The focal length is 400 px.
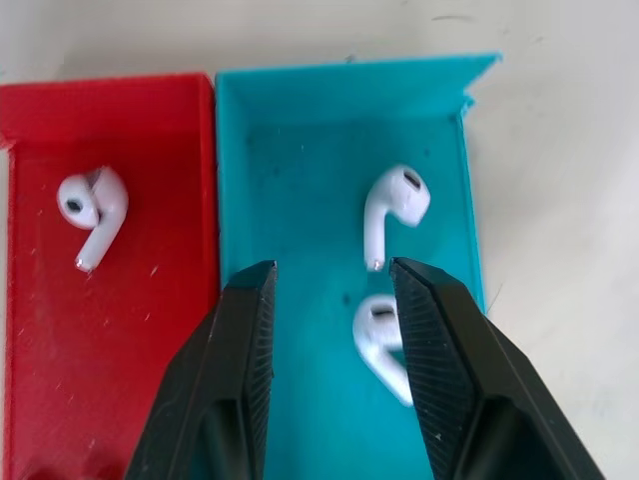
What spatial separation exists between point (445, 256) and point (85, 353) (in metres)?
0.141

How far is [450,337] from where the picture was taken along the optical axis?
0.215 feet

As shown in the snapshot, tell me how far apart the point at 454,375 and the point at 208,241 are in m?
0.081

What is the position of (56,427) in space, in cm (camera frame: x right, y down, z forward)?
(-9.7, 7.1, 14.5)

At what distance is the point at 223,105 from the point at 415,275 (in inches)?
3.12

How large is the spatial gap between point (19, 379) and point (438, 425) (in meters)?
0.163

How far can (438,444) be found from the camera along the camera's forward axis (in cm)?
7.0

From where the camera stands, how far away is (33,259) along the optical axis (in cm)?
15.5

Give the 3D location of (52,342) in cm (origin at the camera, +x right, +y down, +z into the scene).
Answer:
(-10.0, 3.9, 14.8)

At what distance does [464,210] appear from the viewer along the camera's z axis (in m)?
0.151

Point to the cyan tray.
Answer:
(290, 150)

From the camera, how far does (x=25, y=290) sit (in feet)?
0.511

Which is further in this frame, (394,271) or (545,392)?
(394,271)

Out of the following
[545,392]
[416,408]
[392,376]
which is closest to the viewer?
[545,392]

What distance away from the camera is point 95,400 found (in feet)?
0.476

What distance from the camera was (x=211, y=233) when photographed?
120mm

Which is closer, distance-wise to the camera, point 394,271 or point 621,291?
point 394,271

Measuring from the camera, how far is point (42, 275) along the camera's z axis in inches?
6.05
